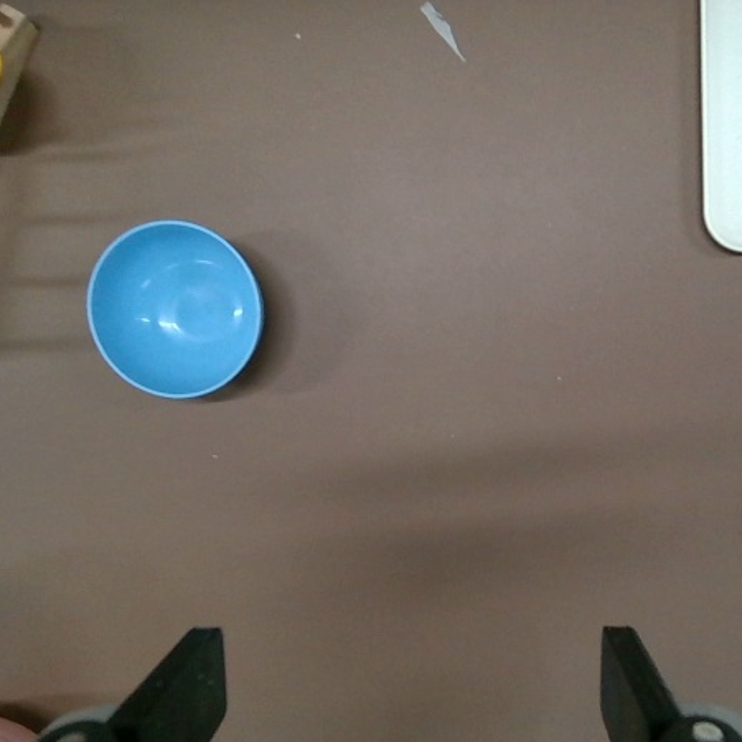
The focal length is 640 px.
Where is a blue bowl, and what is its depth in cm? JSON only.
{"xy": [173, 294], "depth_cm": 52.3}
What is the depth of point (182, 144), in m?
0.521
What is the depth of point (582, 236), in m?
0.520
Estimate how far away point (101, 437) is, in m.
0.554
